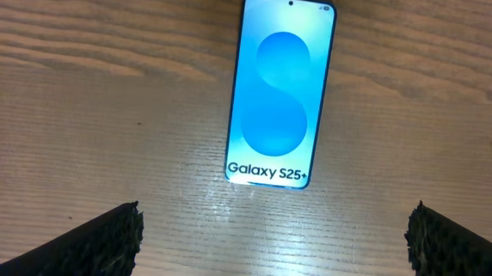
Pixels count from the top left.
- TCP centering move for the phone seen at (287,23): right by 0.3 inches, up by 1.8 inches
- TCP to the phone along tool axis: 6.4 inches
